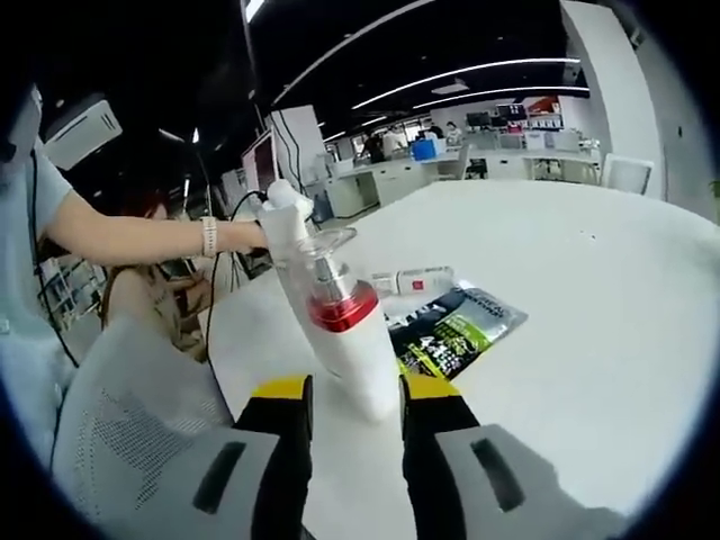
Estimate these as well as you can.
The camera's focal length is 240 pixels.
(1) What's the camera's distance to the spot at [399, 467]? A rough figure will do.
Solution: 5 in
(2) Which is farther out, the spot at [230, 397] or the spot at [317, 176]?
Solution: the spot at [317, 176]
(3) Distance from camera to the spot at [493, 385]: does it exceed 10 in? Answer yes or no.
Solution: no
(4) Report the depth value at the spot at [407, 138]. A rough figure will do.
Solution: 196 in
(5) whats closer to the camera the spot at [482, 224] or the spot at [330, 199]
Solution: the spot at [482, 224]
